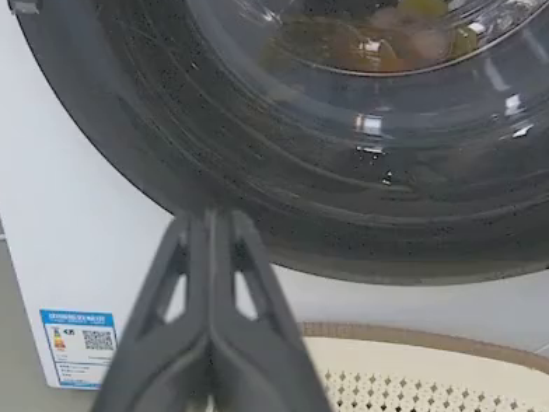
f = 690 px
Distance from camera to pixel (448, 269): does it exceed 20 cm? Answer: yes
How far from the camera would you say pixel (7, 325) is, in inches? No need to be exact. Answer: roughly 31 in
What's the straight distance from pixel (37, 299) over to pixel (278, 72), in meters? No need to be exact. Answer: roughly 0.30 m
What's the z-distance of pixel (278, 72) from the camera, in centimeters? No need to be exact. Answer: roughly 49 cm
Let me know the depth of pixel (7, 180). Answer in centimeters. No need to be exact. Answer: roughly 52 cm
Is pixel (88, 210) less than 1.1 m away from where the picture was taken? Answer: yes
